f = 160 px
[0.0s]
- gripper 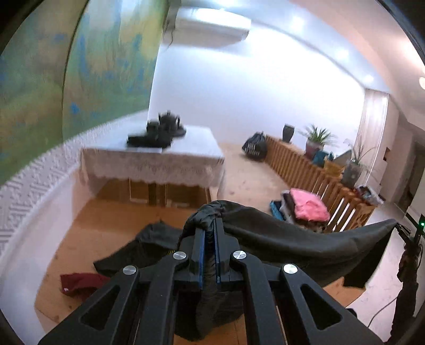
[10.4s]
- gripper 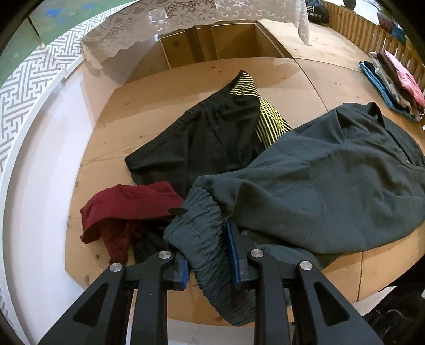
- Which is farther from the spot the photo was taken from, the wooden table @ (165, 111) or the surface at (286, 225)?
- the wooden table @ (165, 111)
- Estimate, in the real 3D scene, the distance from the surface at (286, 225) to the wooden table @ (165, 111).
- 36.0 cm
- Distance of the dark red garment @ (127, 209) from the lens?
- 21.2 cm
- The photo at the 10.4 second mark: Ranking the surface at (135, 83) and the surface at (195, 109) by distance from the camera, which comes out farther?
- the surface at (135, 83)
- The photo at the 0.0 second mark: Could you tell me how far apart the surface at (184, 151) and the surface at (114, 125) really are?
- 61.4 cm
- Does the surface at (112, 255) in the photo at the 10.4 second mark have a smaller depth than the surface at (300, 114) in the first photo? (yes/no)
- yes
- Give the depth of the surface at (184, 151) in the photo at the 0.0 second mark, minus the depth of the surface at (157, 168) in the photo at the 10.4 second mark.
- 38.0 cm
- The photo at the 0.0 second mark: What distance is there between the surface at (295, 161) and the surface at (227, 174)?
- 57.9 cm
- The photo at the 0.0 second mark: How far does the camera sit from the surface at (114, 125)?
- 89.8 cm
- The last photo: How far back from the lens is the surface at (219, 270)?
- 8.8 cm
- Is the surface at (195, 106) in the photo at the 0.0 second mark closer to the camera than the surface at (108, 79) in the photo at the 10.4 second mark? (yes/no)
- no
